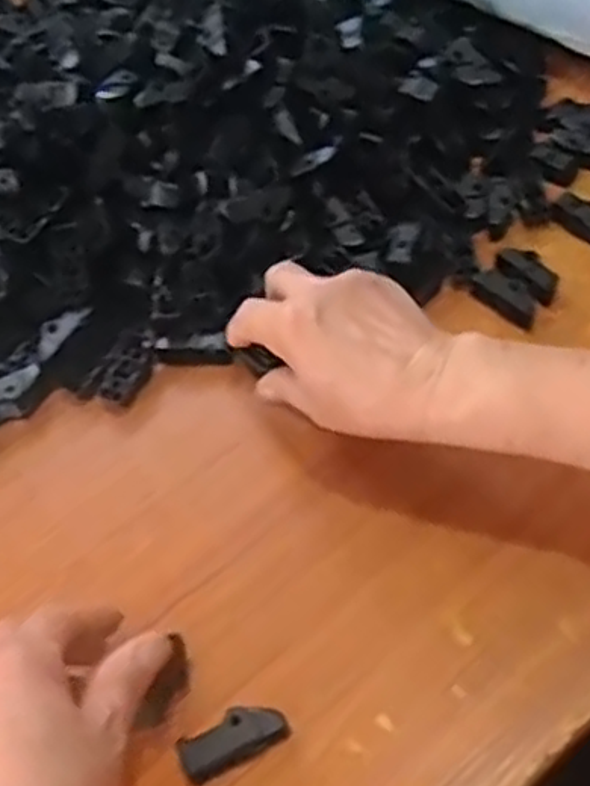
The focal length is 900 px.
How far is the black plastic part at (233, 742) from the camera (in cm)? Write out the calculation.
Endpoints: (181, 772), (280, 711)
Real size ≈ 5.4 cm
Size in the image = √((280 − 181)² + (772 − 711)²) = 116 px
Distance = focal length × real size ÷ size in the image = 900 × 5.4 ÷ 116 = 41.9 cm
